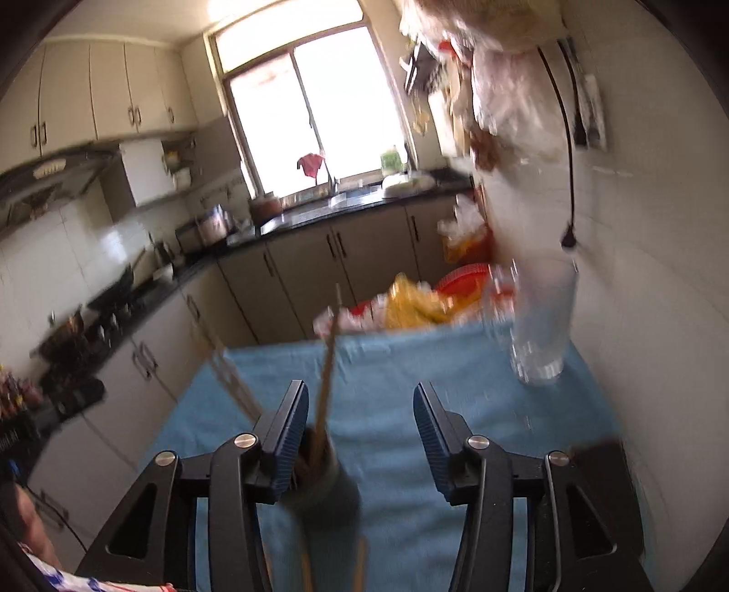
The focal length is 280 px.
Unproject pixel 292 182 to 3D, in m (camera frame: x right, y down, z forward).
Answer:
(-0.486, -0.953, 1.818)

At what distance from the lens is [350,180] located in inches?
67.80

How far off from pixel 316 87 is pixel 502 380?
2.010 meters

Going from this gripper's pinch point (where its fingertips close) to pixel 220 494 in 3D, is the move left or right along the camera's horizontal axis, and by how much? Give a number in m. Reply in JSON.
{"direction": "left", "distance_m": 0.036}

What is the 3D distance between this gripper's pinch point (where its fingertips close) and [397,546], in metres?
0.201

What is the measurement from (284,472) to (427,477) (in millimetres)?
242

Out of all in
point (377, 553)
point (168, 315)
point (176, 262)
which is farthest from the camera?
point (176, 262)

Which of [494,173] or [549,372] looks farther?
[494,173]

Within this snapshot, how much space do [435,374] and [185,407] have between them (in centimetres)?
46.0

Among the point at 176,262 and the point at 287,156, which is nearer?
the point at 176,262

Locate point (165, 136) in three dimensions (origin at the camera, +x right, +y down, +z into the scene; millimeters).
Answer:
(-1299, -1194, 1244)

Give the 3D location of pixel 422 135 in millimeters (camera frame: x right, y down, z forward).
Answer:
(371, -1065, 1393)

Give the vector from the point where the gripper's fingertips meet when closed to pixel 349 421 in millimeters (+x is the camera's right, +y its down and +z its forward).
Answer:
(-14, 105, 222)

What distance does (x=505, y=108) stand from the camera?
358 mm

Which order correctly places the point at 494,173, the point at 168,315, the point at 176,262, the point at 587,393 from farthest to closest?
the point at 176,262
the point at 168,315
the point at 494,173
the point at 587,393

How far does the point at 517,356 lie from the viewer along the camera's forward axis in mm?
336

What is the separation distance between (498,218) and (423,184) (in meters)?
0.505

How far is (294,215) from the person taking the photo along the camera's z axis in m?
1.578

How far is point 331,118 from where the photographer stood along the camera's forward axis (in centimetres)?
154.2

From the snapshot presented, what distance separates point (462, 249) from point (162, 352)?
1362mm

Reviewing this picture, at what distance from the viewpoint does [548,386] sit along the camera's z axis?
298mm

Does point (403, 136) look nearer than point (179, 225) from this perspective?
Yes

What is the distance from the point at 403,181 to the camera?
1.262 m

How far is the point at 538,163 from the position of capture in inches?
18.88

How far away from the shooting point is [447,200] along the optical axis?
1.179 metres

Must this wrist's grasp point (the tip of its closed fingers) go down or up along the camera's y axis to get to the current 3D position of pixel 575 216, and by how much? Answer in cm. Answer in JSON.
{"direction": "up", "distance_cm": 22.8}

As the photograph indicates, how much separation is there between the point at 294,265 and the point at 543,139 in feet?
4.270
